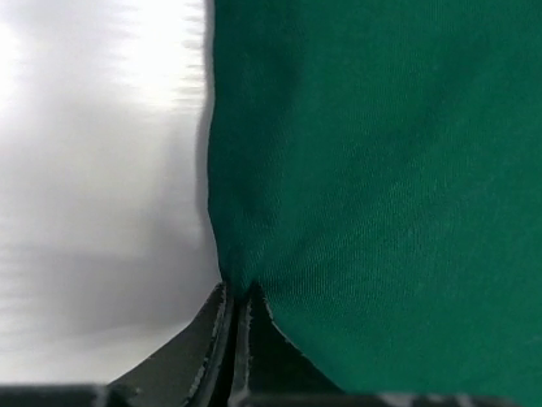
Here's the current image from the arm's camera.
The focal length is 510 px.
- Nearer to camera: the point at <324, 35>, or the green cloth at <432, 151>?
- the point at <324, 35>
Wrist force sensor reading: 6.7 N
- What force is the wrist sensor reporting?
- 6.7 N
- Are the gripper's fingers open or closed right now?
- Closed, or very nearly
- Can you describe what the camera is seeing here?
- A dark green piece of fabric fills the right side of the view, lying next to a shiny, pale white surface on the left. At the bottom, dark gripper fingers come together at the edge of the fabric.
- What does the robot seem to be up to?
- It seems to be grasping or handling a green cloth by its edge.
